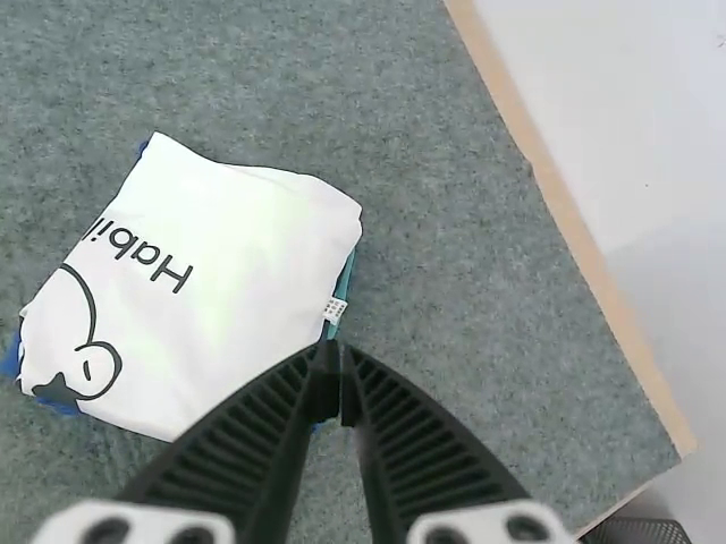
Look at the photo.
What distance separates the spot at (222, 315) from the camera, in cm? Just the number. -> 27.5
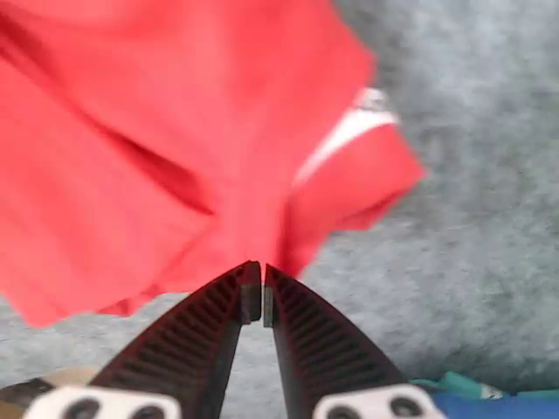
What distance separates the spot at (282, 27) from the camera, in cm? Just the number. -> 11.5
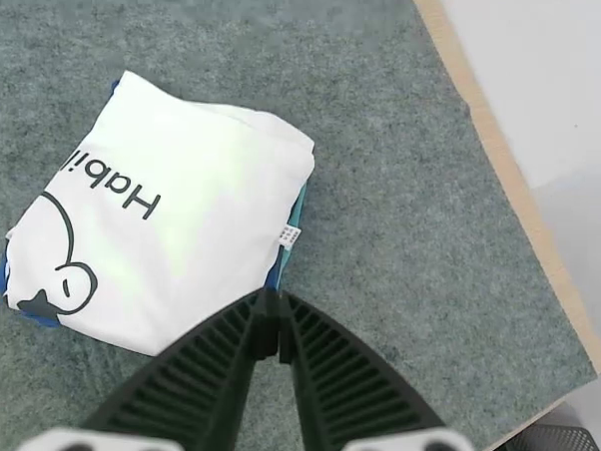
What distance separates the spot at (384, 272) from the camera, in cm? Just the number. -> 39.1
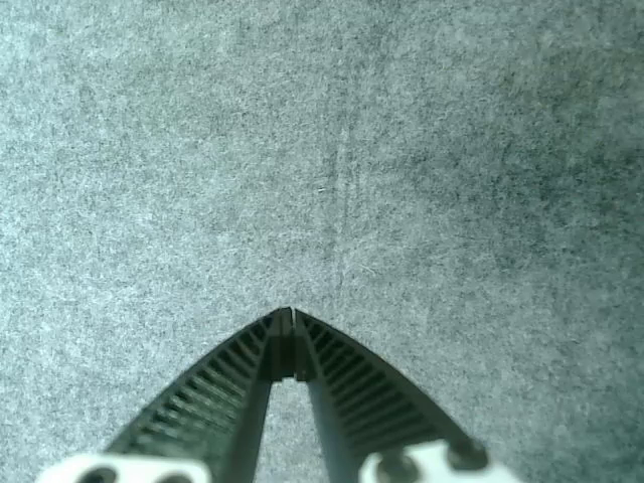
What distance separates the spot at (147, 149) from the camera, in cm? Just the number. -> 26.1
